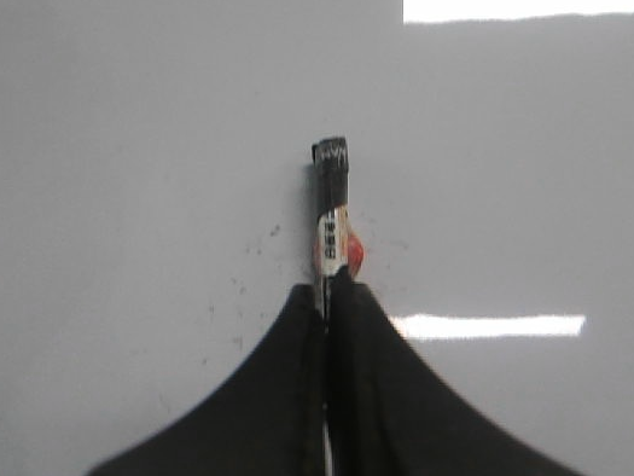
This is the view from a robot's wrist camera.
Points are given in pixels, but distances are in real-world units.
- pixel column 28, row 427 → pixel column 486, row 36 length: 14.3 inches
- depth of pixel column 547, row 437: 13.2 inches
- pixel column 486, row 36 camera distance: 15.0 inches
- pixel column 278, row 299 distance to camera: 14.0 inches
- pixel column 28, row 427 observed depth: 13.6 inches
- depth to pixel column 174, row 390: 13.7 inches
- true distance pixel column 269, row 419 to pixel column 278, row 299: 11.1 inches
- pixel column 269, row 419 depth: 2.9 inches
